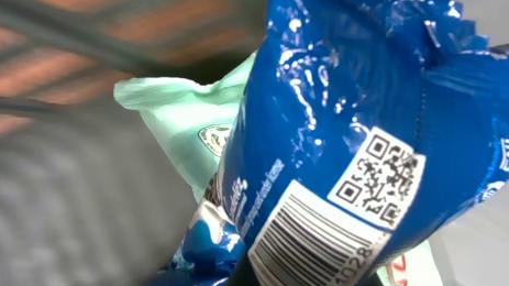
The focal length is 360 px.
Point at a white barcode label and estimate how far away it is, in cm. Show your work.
Pixel: (316, 248)
Edge pixels: (262, 229), (353, 285)
Size in pixels = √((353 - 262)² + (285 - 229)²) = 107 px
Actual size ≈ 1.8 cm
Depth = focal length · actual size / size in pixels = 360 · 1.8 / 107 = 6.1 cm
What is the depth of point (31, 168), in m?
0.136
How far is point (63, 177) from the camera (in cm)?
14.0
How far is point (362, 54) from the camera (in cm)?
6.1
